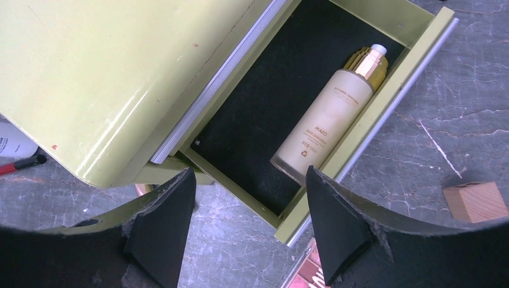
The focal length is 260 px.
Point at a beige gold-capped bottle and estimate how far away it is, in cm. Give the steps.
Location: (327, 120)
Opposite edges: (287, 174), (381, 45)
Size in the image = √((381 - 287)² + (174 - 45)²) = 160 px
Actual size ≈ 15.2 cm
Distance from the camera = focal length · actual size / size in the image = 260 · 15.2 / 160 = 24.7 cm
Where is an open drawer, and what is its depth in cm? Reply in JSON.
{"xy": [348, 150], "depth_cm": 21.6}
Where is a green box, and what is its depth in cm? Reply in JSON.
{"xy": [120, 72], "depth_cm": 13.4}
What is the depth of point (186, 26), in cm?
13.4
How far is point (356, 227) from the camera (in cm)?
7.8
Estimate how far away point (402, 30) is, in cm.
26.2
